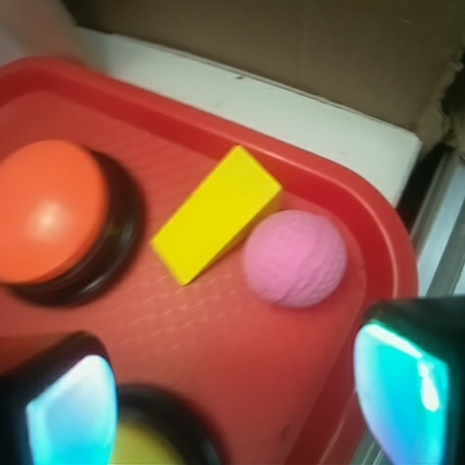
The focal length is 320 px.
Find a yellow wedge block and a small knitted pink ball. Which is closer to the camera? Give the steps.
Yellow wedge block: pixel (237, 194), depth ≈ 14.2 cm
Small knitted pink ball: pixel (295, 251), depth ≈ 11.6 cm
Compare the depths: 11.6 < 14.2
Closer: small knitted pink ball
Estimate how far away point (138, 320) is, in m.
0.149
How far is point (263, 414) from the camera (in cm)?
13.3
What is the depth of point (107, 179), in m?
0.146
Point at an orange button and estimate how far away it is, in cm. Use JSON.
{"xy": [40, 207], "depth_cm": 13.7}
